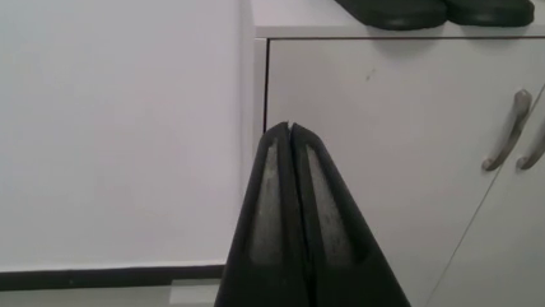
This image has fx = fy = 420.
- How far away from the viewer does the spot at pixel 401,107 sit in m? Roughly is fine. Return JSON.
- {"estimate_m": 0.40}
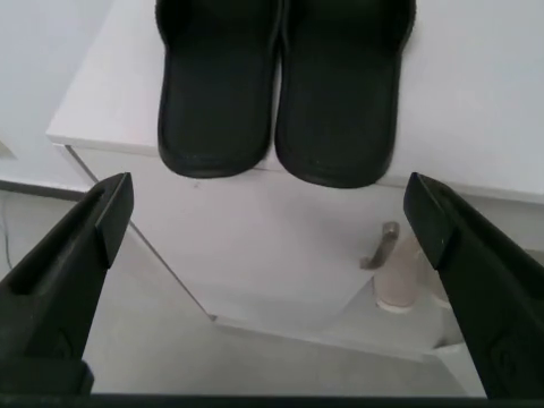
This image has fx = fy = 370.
- How far away from the viewer does the spot at pixel 342,231 sit in m? Roughly is fine. Return JSON.
- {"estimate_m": 0.33}
